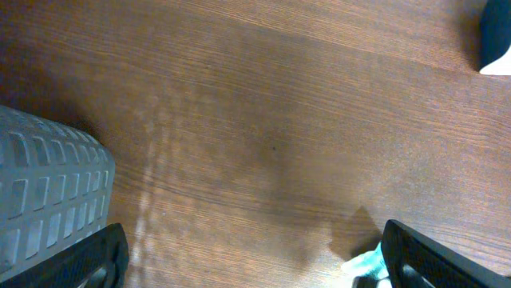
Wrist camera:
<question>Give me the fingertip distance to the grey slotted basket at 57,166. Report lengths in millimetres.</question>
<answer>216mm in a straight line.</answer>
